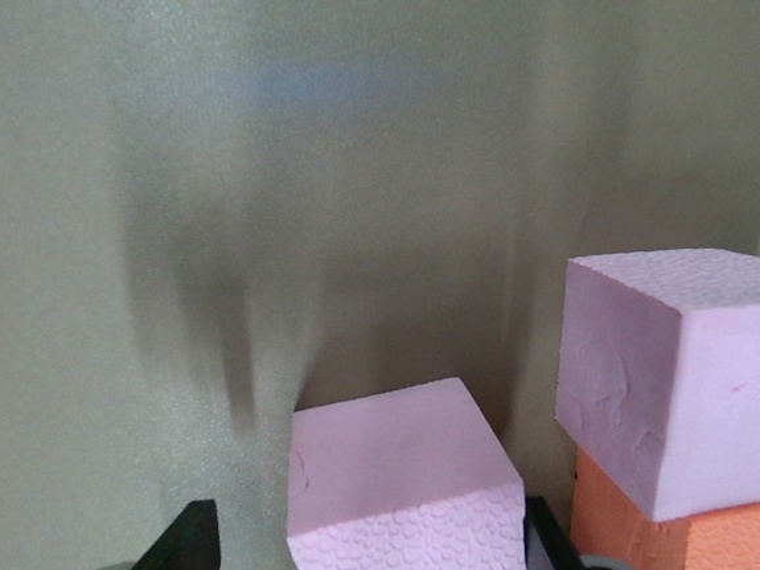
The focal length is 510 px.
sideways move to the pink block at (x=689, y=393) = Right: 3 in.
